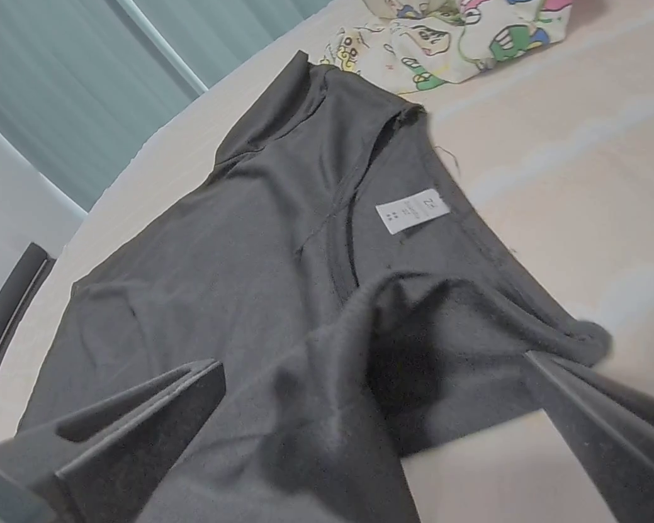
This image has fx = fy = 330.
Query: Find how much deeper point x=93, y=7 is than point x=158, y=350 in this image.
Result: 0.916 metres.
Query: Which is closer to where the photo was taken from, point x=165, y=12 or point x=449, y=442?
Result: Point x=449, y=442.
Query: From where this photo was taken, how far away is point x=153, y=105?
Result: 1.604 metres.
Query: Between point x=286, y=2 and point x=640, y=316, which is nearer the lens?
Result: Point x=640, y=316.
Query: What's the straight distance from point x=286, y=2 over to point x=165, y=12?
Result: 0.606 metres.
Query: Report the point-to-point distance between point x=449, y=442 and point x=158, y=350.
Result: 0.206 metres.
